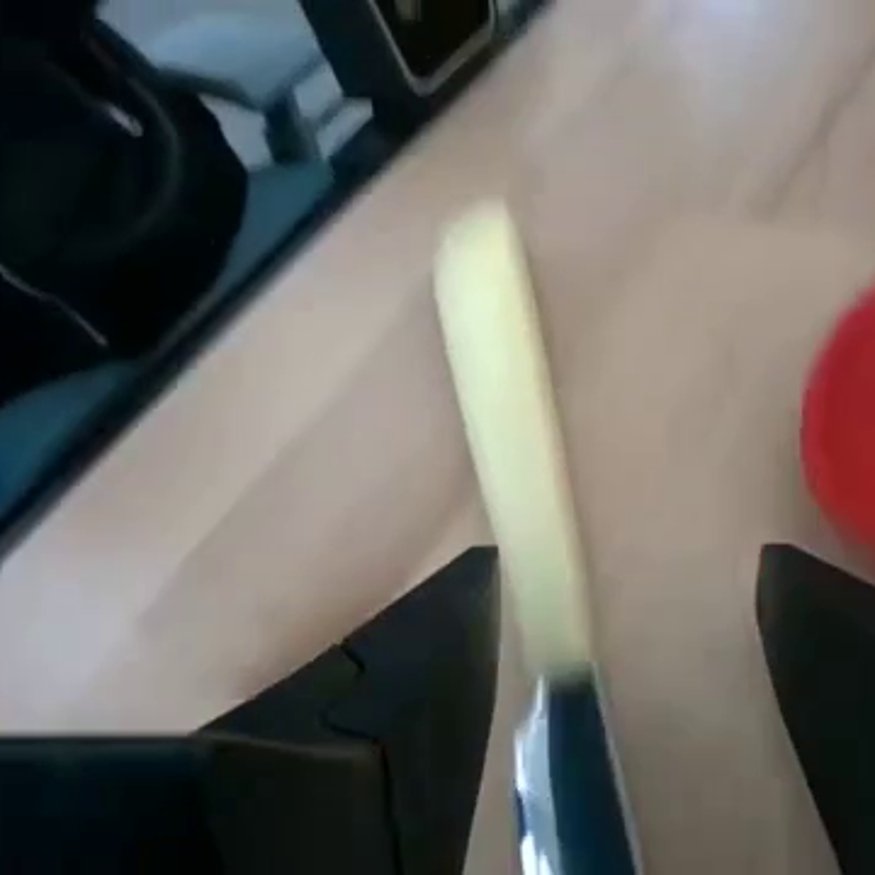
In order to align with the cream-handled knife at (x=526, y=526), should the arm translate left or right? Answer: left
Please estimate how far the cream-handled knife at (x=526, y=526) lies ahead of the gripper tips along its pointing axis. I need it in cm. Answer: 2.9 centimeters
